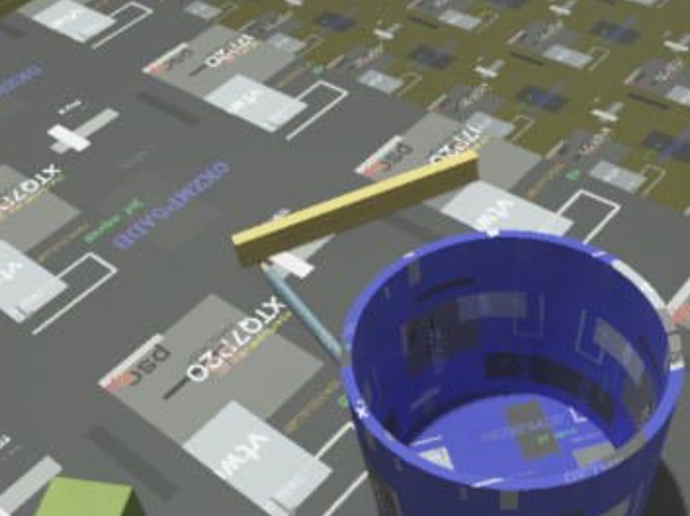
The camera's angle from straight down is 46 deg.
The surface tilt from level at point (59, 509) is 0 deg.
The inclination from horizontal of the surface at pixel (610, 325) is 87 deg.
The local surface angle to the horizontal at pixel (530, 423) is 0 deg.
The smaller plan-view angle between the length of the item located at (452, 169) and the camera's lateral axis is 23 deg.
